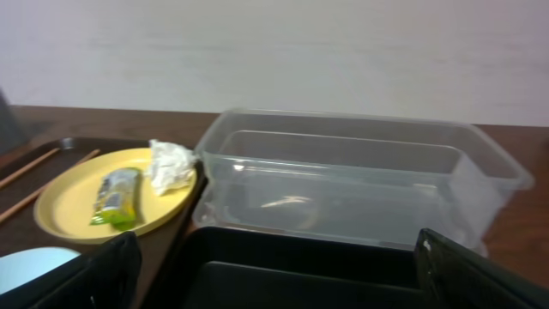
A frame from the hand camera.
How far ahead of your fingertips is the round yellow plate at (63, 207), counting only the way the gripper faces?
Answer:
8.3 inches
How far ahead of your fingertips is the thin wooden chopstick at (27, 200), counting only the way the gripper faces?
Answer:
8.8 inches
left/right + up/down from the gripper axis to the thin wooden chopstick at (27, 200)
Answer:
Left: 12.4 inches, then down: 5.2 inches
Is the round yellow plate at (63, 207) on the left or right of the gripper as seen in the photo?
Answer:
Left
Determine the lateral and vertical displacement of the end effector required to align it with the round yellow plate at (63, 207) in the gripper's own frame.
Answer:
Left: 10.3 inches, then down: 5.3 inches
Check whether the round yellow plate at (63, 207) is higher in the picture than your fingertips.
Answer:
Yes
